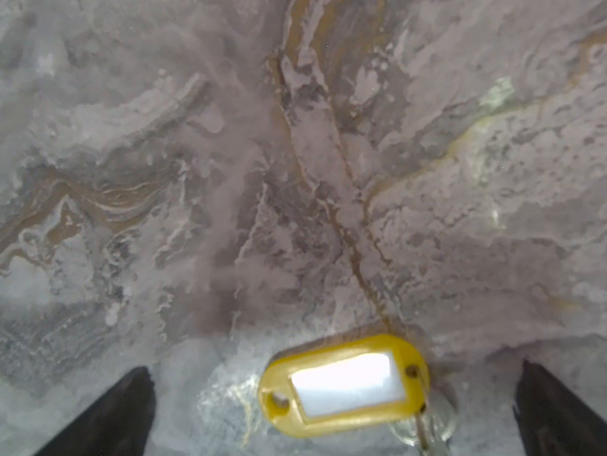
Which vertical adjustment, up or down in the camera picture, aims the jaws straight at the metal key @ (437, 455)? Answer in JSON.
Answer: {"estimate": "down"}
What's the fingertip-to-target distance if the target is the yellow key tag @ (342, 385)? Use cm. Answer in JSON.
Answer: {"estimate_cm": 1.1}
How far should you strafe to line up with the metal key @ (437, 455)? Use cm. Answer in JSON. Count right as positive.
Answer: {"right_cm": 3.0}
